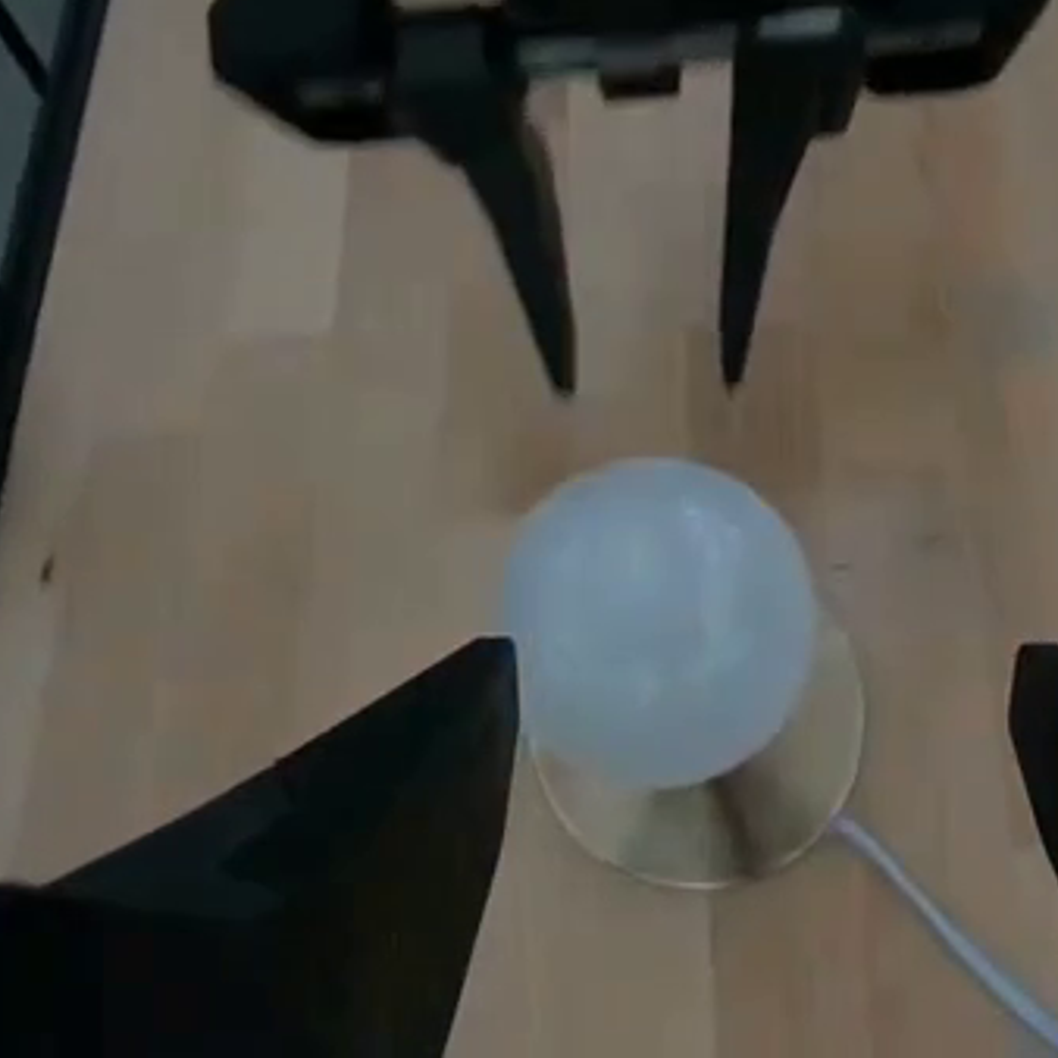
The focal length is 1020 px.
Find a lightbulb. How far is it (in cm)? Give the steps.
Position in the image: (658, 605)
Edges: (508, 624), (815, 624)
Span in the image = 815 - 508 = 307 px
Real span ≈ 5.2 cm
Distance = focal length × real span / span in the image = 1020 × 5.2 / 307 = 17.3 cm
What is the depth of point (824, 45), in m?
0.222
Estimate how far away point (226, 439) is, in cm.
35.3
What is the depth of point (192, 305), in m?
0.374
